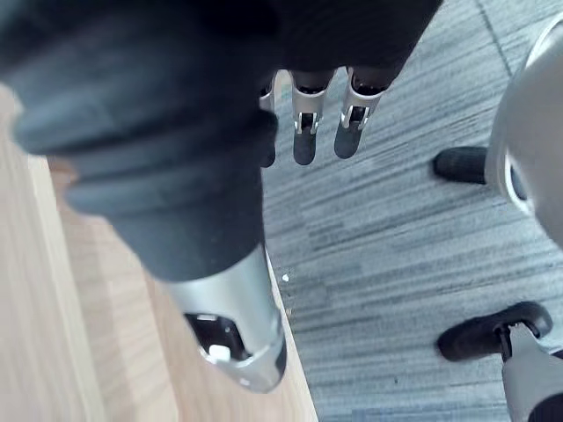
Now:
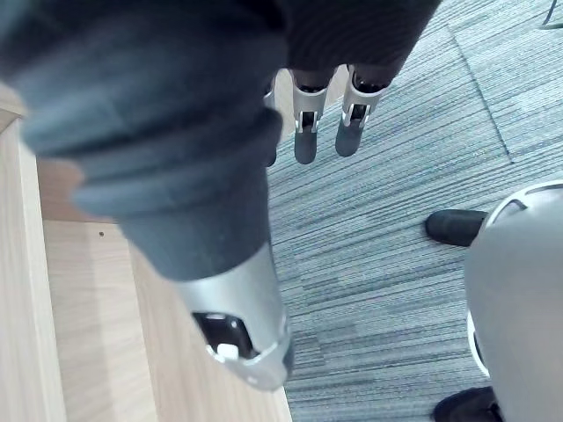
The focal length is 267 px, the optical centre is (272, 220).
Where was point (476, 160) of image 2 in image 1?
[485, 95]
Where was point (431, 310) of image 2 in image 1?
[437, 246]
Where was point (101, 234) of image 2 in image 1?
hidden
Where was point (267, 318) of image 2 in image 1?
on the gripper
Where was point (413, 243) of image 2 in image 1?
[420, 183]
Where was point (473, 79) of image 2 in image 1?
[482, 11]
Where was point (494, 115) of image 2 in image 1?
[503, 48]
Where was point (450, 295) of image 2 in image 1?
[456, 231]
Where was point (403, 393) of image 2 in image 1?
[408, 326]
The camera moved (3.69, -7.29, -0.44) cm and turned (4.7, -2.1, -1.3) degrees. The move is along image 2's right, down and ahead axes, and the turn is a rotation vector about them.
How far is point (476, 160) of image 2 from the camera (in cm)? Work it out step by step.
Match in image 1: (485, 95)
Lens distortion: small
Corrected for the turn = (485, 95) rotated by (-4.7, 2.1, 1.3) degrees = (496, 122)
Disparity in y = 122 - 160 = -38 px
Pixels from centre = 122 - 220 = -98 px
Depth = (focal length · move down - pixels from centre · move ahead) / disparity = (267 · (-7.29) - (-98) · (-0.44)) / (-38) = (-1946.43 - 43.12) / (-38) = -1989.55 / (-38) = 52.4 cm
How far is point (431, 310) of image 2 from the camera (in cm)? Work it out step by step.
Match in image 1: (437, 246)
Lens distortion: small
Corrected for the turn = (437, 246) rotated by (-4.7, 2.1, 1.3) degrees = (452, 273)
Disparity in y = 273 - 310 = -37 px
Pixels from centre = 273 - 220 = 53 px
Depth = (focal length · move down - pixels from centre · move ahead) / disparity = (267 · (-7.29) - 53 · (-0.44)) / (-37) = (-1946.43 - (-23.32)) / (-37) = -1923.11 / (-37) = 52.0 cm
